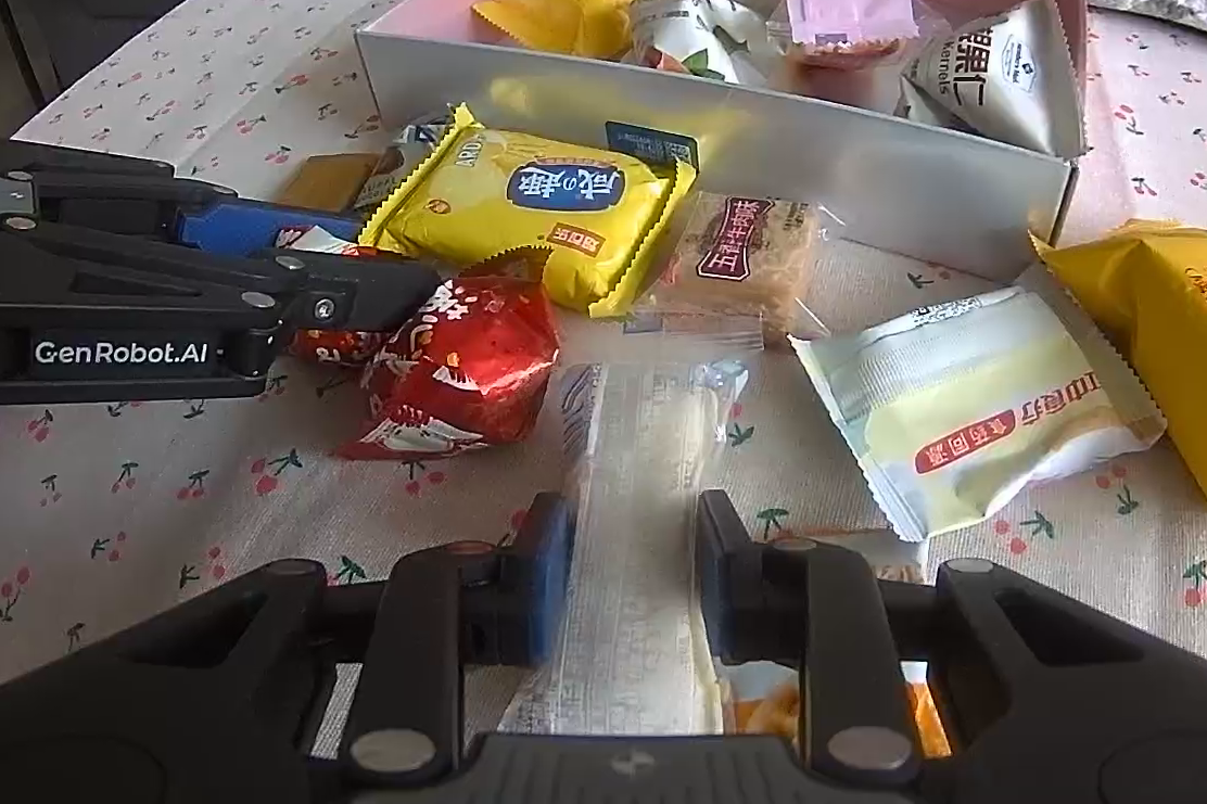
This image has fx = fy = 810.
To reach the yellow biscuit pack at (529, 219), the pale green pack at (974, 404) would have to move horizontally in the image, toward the left.
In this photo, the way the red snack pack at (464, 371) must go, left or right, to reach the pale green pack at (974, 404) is right.
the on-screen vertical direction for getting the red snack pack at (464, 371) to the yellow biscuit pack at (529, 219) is up
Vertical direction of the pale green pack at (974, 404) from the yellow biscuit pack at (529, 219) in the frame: down
